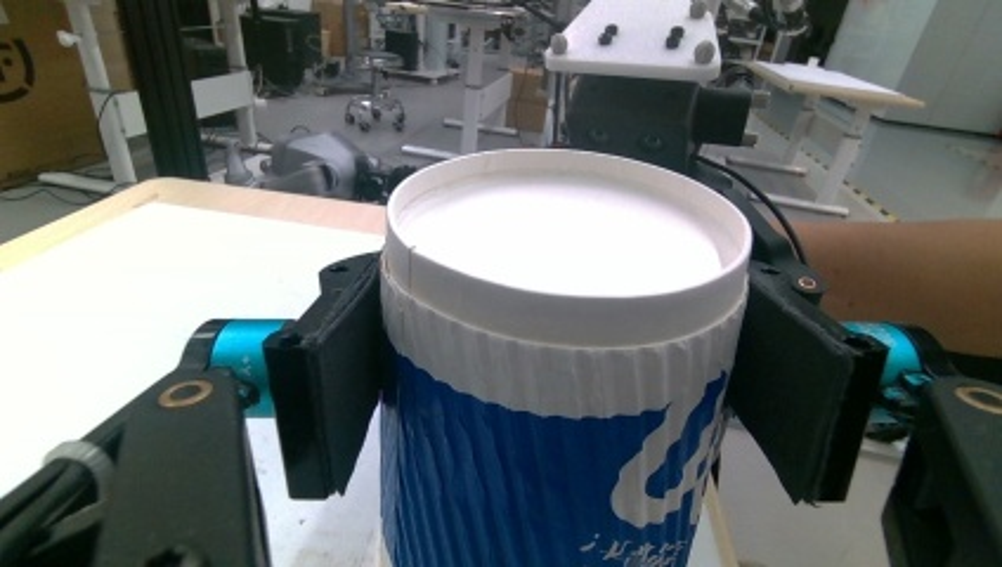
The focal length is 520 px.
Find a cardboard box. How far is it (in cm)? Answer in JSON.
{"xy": [50, 138], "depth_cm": 201.5}
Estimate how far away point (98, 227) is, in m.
0.46
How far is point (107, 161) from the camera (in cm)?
219.3
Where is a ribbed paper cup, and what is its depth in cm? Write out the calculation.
Location: (565, 253)
Opposite edges: (398, 357), (731, 357)
Size in pixels = 731 - 398 = 333 px
Actual size ≈ 5.3 cm
Distance = focal length · actual size / size in pixels = 520 · 5.3 / 333 = 8.3 cm
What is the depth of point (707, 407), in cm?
8.1
